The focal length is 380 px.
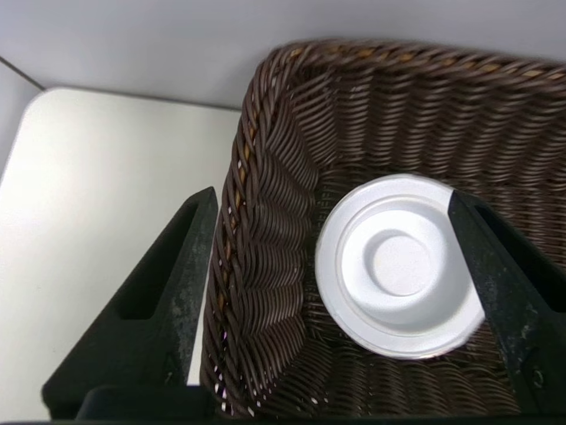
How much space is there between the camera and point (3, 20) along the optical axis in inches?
10.05

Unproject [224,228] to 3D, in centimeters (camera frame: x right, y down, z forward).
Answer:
(-2.8, 0.8, 18.7)

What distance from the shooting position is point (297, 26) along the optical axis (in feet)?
0.66

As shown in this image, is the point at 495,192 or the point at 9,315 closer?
the point at 495,192

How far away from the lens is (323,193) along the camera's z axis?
279 mm

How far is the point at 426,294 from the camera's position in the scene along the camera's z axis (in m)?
0.23

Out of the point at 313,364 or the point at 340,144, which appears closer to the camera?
the point at 313,364

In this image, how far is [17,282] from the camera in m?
0.30

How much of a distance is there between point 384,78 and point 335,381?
171 mm

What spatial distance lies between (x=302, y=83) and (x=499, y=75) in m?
0.10

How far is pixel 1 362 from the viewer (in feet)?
0.95

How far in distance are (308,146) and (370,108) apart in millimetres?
47

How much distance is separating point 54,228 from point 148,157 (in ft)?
0.30

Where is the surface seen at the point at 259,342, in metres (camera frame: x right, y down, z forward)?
(-0.012, 0.067, 0.198)

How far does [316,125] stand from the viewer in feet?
0.78

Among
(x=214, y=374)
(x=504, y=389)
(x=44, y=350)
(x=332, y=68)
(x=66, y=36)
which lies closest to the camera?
(x=214, y=374)

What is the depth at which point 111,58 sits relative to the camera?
27.4 cm

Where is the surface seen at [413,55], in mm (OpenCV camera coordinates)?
(66, -79, 187)

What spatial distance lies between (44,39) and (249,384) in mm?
262

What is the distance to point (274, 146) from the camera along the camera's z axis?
8.22 inches

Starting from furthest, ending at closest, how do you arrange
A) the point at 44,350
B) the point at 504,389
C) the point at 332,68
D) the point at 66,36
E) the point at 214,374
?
the point at 44,350 → the point at 66,36 → the point at 504,389 → the point at 332,68 → the point at 214,374

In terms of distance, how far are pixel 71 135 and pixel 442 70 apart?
293 mm

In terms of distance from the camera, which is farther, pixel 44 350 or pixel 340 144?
pixel 44 350
